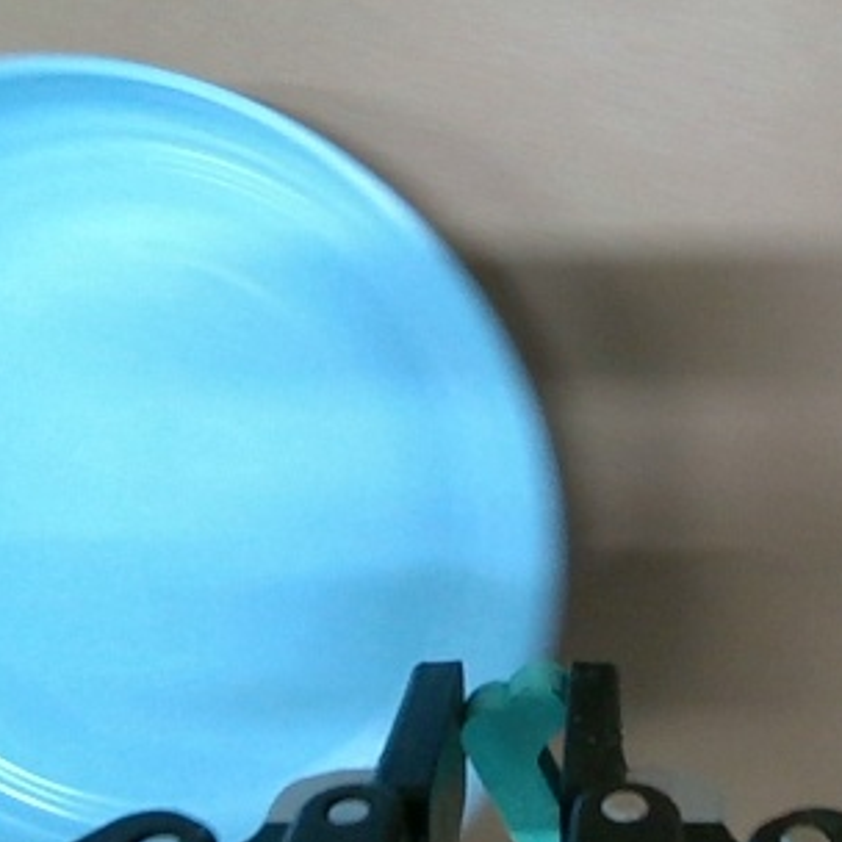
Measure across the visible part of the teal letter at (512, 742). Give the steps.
True span ≈ 2.2 cm
Opposite edges: (509, 834), (516, 670)
Span in the image = √((516 − 509)² + (834 − 670)²) = 164 px
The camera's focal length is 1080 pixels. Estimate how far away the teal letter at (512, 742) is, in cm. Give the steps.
Distance from the camera = focal length × true span ÷ span in the image = 1080 × 2.2 ÷ 164 = 14.5 cm
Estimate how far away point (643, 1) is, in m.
0.222
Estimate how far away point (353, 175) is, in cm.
20.9
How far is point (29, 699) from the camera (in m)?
0.252
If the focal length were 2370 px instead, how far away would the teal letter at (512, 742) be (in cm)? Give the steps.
Distance from the camera = focal length × true span ÷ span in the image = 2370 × 2.2 ÷ 164 = 31.8 cm
